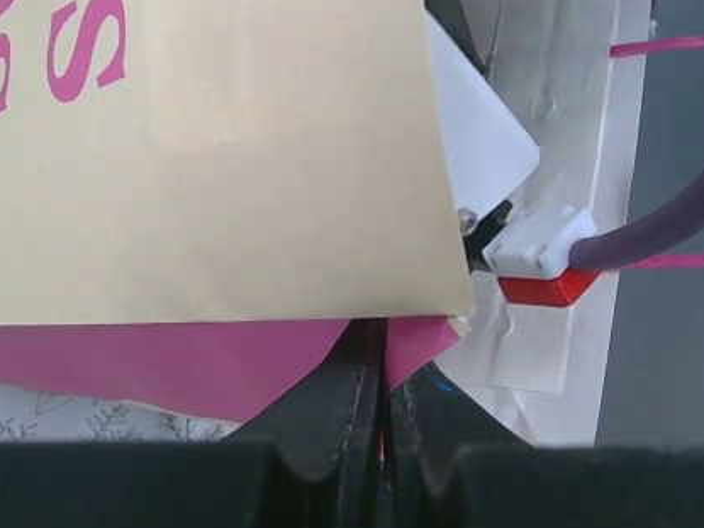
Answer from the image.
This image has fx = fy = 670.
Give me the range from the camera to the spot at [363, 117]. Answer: The spot at [363, 117] sits about 106 mm away.
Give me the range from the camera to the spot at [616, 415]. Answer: The spot at [616, 415] sits about 457 mm away.
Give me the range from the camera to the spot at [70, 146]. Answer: The spot at [70, 146] sits about 132 mm away.
